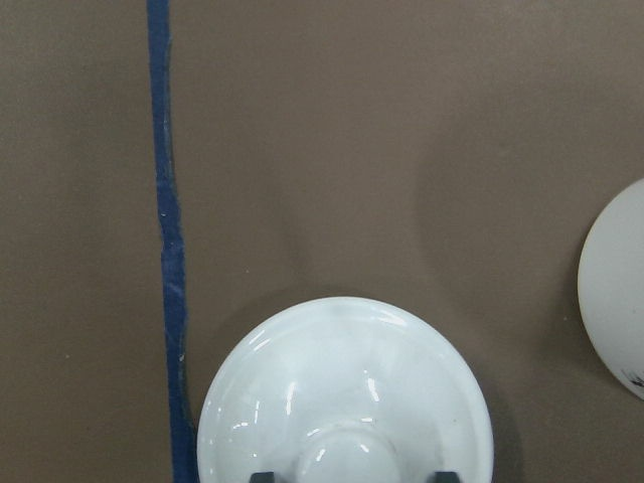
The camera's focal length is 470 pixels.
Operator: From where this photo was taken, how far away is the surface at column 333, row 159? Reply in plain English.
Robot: That's 19.4 cm.
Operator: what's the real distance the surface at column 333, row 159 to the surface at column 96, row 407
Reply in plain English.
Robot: Just about 13.8 cm.
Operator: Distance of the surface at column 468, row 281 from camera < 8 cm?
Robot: no
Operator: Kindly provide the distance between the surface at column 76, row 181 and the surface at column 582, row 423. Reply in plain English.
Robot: My estimate is 22.6 cm.
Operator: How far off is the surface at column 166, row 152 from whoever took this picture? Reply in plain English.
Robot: About 19.5 cm.
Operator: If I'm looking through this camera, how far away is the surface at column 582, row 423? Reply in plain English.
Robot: About 18.4 cm from the camera.
